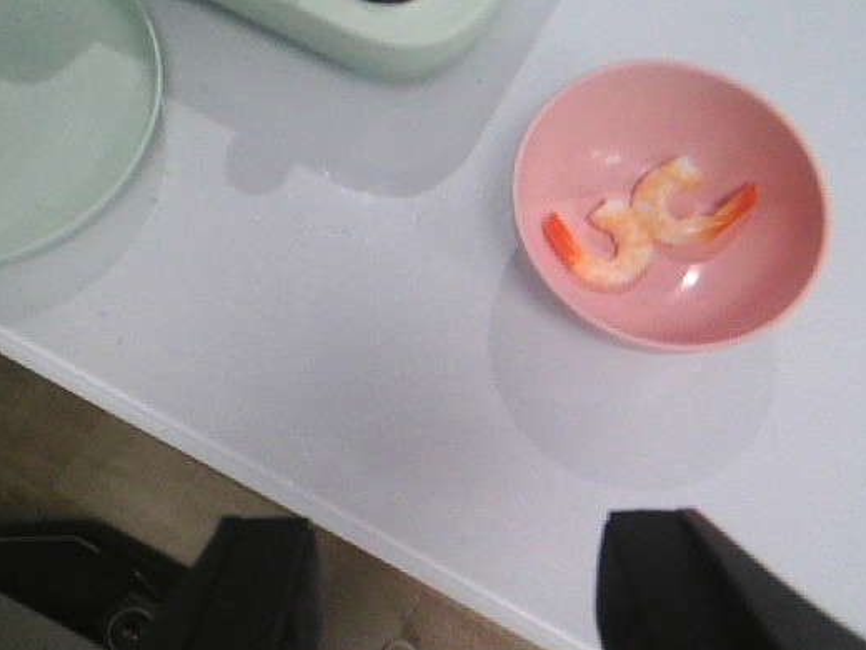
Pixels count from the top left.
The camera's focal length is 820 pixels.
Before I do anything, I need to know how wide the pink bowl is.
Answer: Maybe 5.1 inches.
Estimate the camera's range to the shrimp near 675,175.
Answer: Approximately 15.1 inches.
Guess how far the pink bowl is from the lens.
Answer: 14.7 inches.
